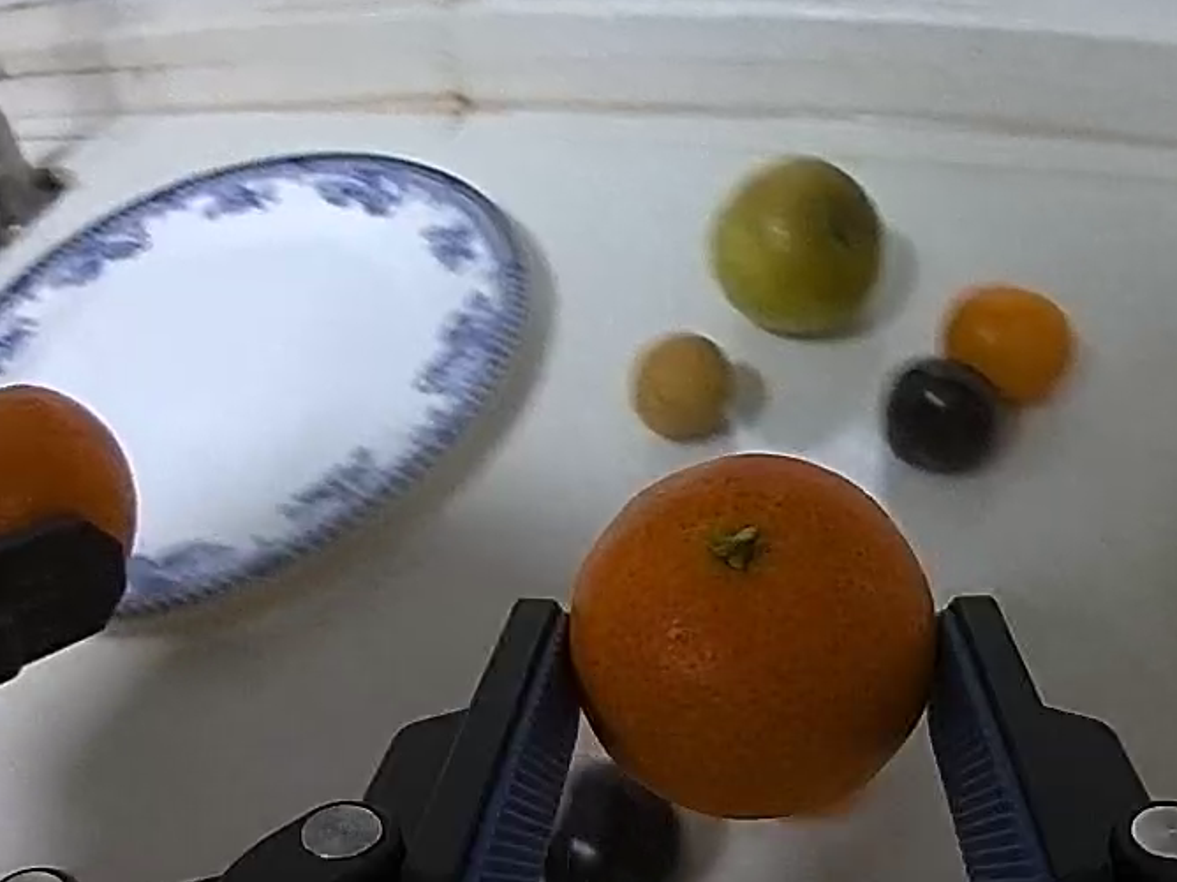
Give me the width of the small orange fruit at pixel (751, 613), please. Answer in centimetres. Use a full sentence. The real-world width of the small orange fruit at pixel (751, 613) is close to 3.8 cm.
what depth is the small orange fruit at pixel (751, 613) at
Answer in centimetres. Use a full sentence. The distance between the lens and the small orange fruit at pixel (751, 613) is 10.3 cm.
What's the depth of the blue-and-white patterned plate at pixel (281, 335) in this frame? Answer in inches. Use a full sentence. In camera coordinates, the blue-and-white patterned plate at pixel (281, 335) has a depth of 12.8 in.
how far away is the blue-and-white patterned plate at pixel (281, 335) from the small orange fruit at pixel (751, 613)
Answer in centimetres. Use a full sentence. In the real scene, the small orange fruit at pixel (751, 613) and the blue-and-white patterned plate at pixel (281, 335) are separated by 26.8 cm, point to point.
